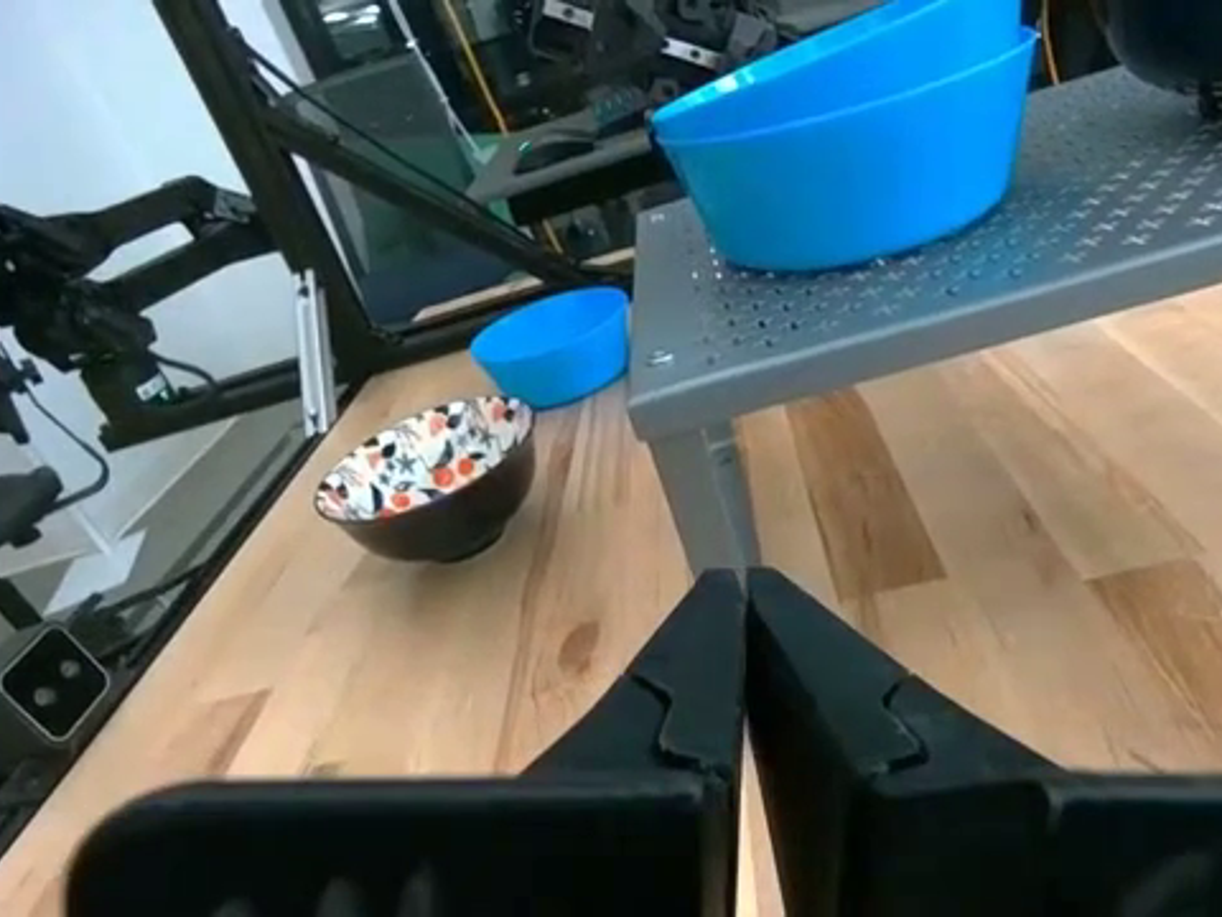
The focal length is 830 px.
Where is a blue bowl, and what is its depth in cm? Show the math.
Location: (838, 189)
Endpoints: (703, 222), (1018, 122)
Size in pixels = √((1018 − 703)² + (222 − 122)²) = 330 px
Real size ≈ 9.7 cm
Distance from the camera = focal length × real size / size in pixels = 830 × 9.7 / 330 = 24.4 cm
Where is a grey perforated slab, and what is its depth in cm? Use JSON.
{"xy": [1159, 205], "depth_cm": 22.7}
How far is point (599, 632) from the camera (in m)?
0.36
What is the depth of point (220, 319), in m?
2.30
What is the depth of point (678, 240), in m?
0.34
